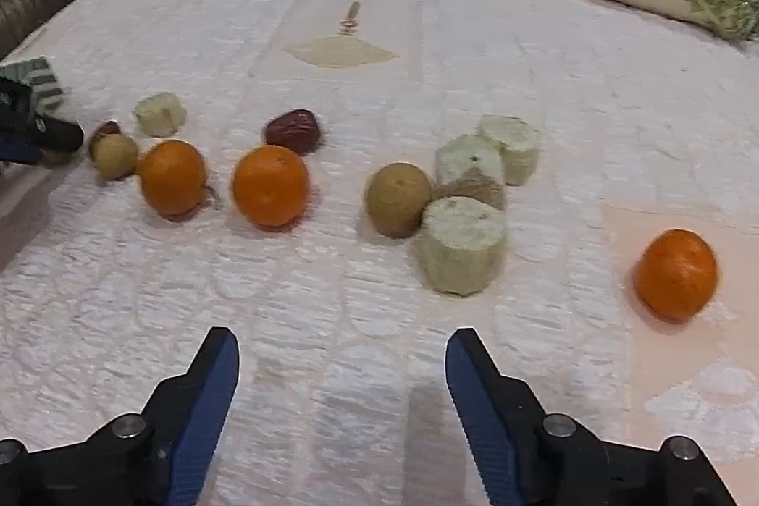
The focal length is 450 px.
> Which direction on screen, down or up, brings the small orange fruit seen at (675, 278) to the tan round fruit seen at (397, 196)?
up
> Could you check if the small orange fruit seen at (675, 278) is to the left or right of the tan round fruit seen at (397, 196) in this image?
right
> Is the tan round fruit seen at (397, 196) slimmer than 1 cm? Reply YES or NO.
NO
